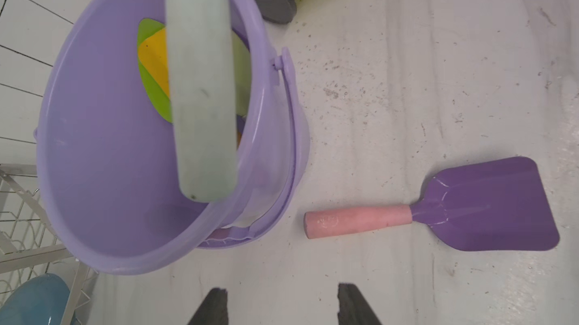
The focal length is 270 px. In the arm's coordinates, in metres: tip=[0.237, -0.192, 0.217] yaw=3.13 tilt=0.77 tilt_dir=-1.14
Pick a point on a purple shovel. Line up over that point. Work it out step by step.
Purple shovel: pixel (493, 205)
Spot straight below the gripper: (349, 237)
Offset right in the image ~ 0.122 m
Offset up in the image ~ 0.029 m
Image right, in the arm's axes = (cos(yaw), sin(yaw)) = (cos(3.13), sin(3.13)) = (-1.000, 0.012)
Image up, in the arm's axes = (-sin(yaw), cos(yaw)) = (-0.012, -1.000)
Move = offset right * image right + offset up * image up = 0.122 * (-1.000, 0.012) + 0.029 * (-0.012, -1.000) = (-0.122, -0.028) m
New position = tip + move = (0.237, -0.192) + (-0.122, -0.028) = (0.115, -0.220) m
Length of the move = sqrt((-0.122)**2 + (-0.028)**2) = 0.125 m
Lined up before moving (within 0.02 m)? 0.125 >= 0.02, so no
